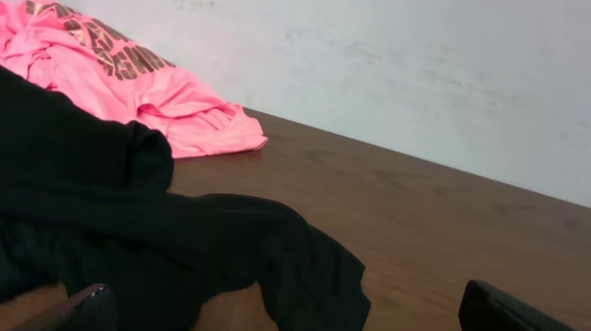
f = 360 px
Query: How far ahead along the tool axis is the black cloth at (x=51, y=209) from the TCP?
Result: About 123 millimeters.
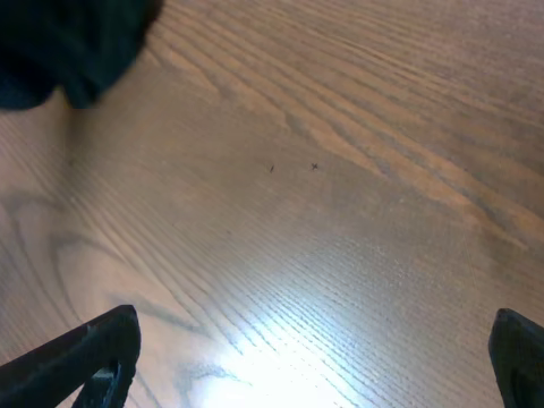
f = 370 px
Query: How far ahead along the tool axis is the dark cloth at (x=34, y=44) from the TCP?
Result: About 327 millimeters.
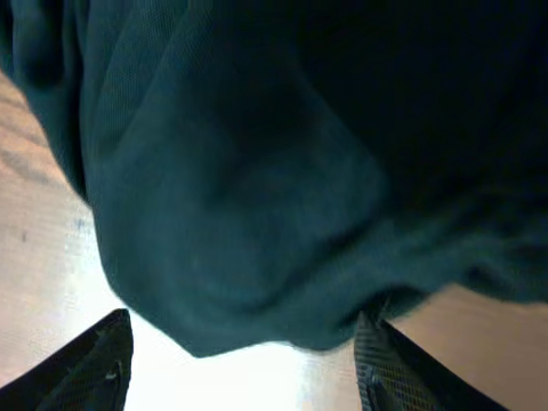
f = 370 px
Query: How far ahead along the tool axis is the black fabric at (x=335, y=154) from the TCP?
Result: About 52 millimeters.
